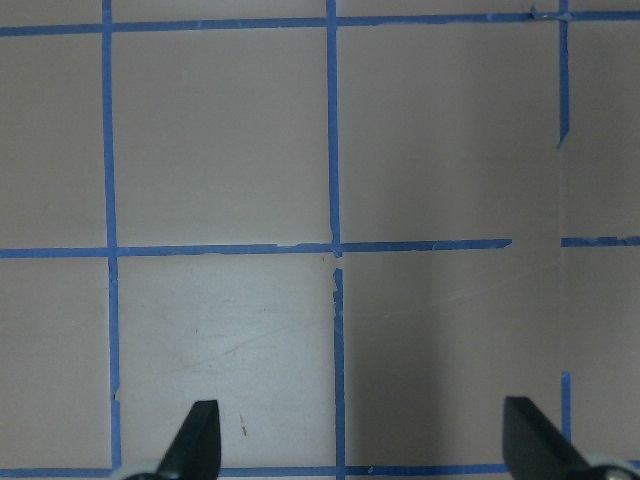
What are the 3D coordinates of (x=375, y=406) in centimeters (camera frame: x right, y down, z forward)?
(5.6, 17.5, 49.3)

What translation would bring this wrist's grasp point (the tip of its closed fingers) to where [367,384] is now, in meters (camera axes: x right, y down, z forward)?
(0.035, 0.094, 0.332)

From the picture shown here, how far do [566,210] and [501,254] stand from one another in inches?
3.23

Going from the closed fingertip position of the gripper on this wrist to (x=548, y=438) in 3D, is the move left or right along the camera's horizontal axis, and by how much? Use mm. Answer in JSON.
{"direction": "right", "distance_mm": 45}

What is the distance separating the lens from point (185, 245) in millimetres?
492

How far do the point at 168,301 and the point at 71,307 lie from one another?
104 mm

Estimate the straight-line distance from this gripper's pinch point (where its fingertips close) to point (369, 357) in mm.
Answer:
340

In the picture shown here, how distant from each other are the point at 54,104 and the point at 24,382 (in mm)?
299

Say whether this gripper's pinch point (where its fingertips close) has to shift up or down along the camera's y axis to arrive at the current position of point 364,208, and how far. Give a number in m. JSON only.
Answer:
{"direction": "up", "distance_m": 0.093}

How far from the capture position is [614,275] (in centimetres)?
48.7

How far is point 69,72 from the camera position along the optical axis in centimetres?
49.0

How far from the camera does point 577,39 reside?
484 mm

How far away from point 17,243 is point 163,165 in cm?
17.8

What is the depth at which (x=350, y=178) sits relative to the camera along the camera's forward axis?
1.606 ft

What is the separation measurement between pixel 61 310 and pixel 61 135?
186mm

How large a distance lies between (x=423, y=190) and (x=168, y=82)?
0.292m

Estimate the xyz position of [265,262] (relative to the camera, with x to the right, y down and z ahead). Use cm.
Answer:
(-6.1, 2.2, 49.2)

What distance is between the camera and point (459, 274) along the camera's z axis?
0.489 meters

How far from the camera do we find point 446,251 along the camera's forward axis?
1.604ft

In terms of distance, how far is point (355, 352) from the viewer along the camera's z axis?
492 mm

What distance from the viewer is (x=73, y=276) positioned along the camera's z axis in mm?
494

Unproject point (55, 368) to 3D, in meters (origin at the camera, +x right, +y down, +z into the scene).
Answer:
(-0.286, 0.136, 0.495)
